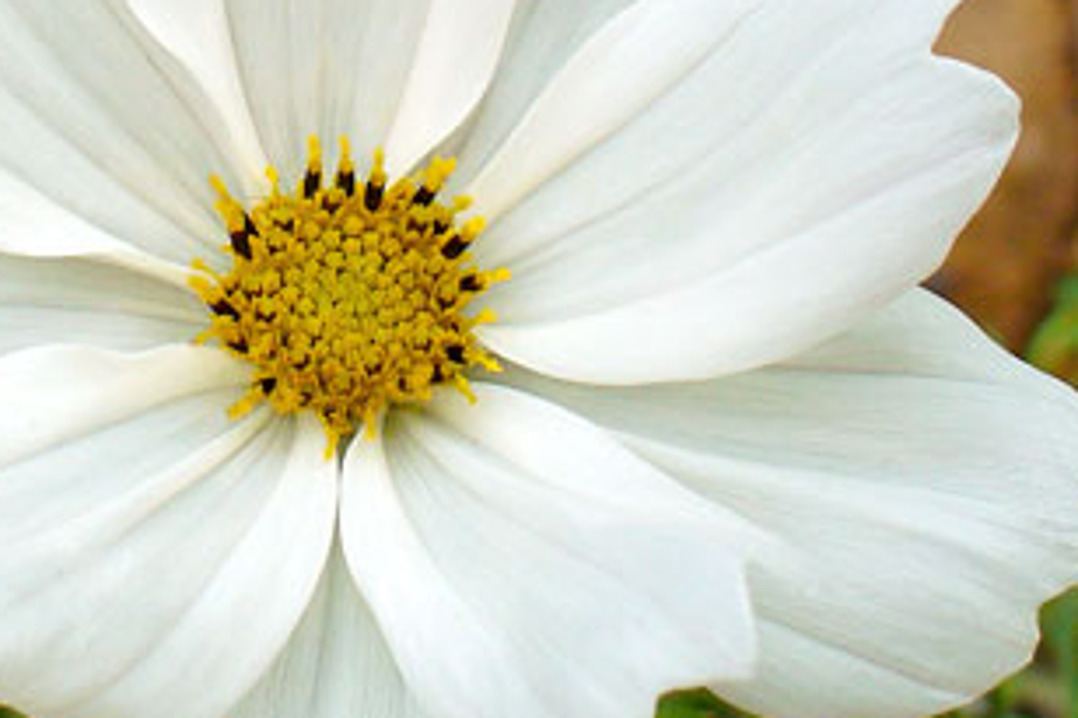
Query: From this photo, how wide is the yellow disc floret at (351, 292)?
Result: 0.015 metres
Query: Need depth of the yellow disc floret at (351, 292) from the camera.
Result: 0.189 metres
